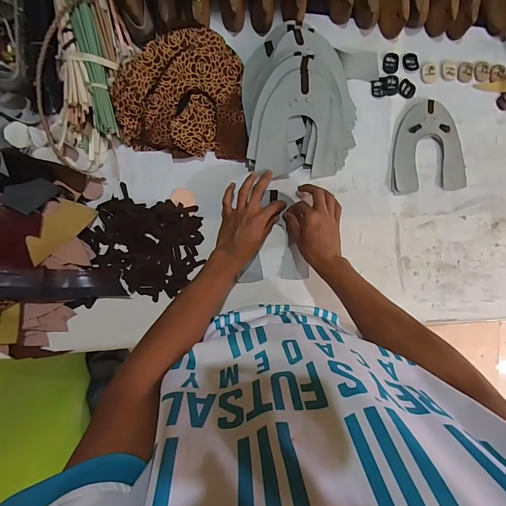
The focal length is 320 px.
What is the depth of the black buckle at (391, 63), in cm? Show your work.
Edges: (390, 52), (390, 74)
Actual span ≈ 4.1 cm
Span in pixels = 74 − 52 = 22 px
Distance from the camera = focal length × actual span ÷ span in pixels = 320 × 4.1 ÷ 22 = 59.6 cm
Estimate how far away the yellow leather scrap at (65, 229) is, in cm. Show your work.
Edges: (33, 265), (94, 209)
Actual span ≈ 13.2 cm
Span in pixels = √((94 − 33)² + (265 − 209)²) = 83 px
Distance from the camera = focal length × actual span ÷ span in pixels = 320 × 13.2 ÷ 83 = 50.9 cm
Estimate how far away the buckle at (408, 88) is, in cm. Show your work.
Edges: (406, 78), (406, 98)
Actual span ≈ 3.9 cm
Span in pixels = 98 − 78 = 20 px
Distance from the camera = focal length × actual span ÷ span in pixels = 320 × 3.9 ÷ 20 = 62.4 cm
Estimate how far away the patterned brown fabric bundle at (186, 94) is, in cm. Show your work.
Edges: (110, 93), (240, 93)
Actual span ≈ 21.8 cm
Span in pixels = 240 − 110 = 130 px
Distance from the camera = focal length × actual span ÷ span in pixels = 320 × 21.8 ÷ 130 = 53.7 cm
